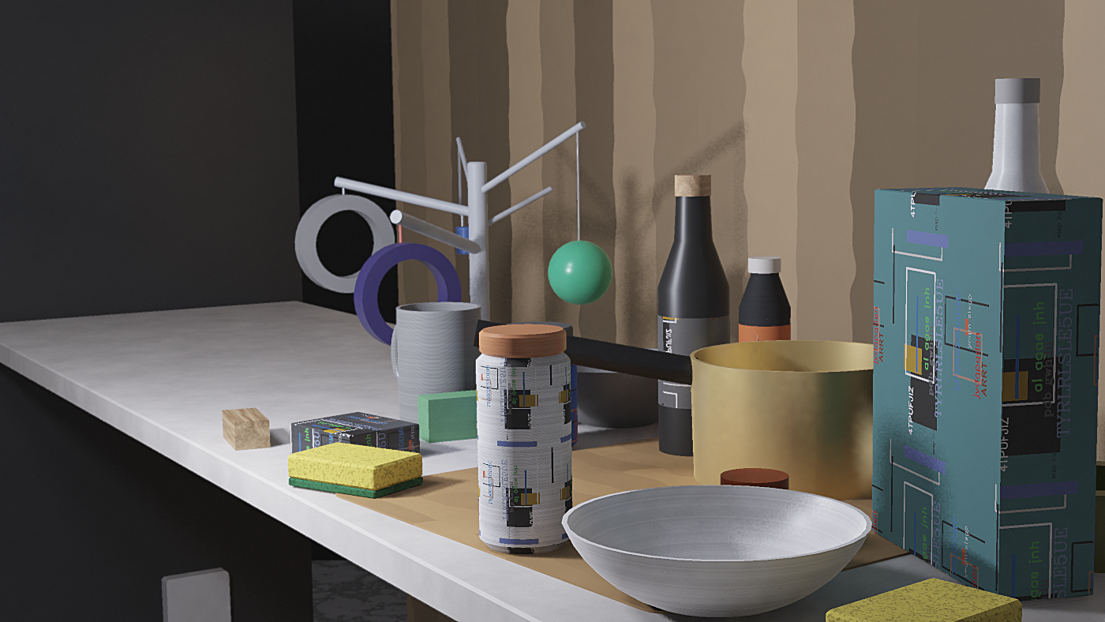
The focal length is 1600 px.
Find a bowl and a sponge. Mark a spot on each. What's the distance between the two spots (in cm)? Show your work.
Bowl: at (717, 536), depth ≈ 99.9 cm
Sponge: at (355, 470), depth ≈ 119.7 cm
Offset across the image ≈ 25.1 cm
Depth offset = 119.7 - 99.9 = 19.8 cm
Straight-line distance = √(offset across the image² + depth offset²) = √(25.1² + 19.8²) = 32.0 cm
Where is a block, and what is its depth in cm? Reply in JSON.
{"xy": [245, 429], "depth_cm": 138.6}
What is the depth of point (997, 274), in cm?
89.5
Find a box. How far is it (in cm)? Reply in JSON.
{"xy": [988, 384], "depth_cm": 91.0}
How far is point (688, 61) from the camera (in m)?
1.917
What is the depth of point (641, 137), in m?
2.016
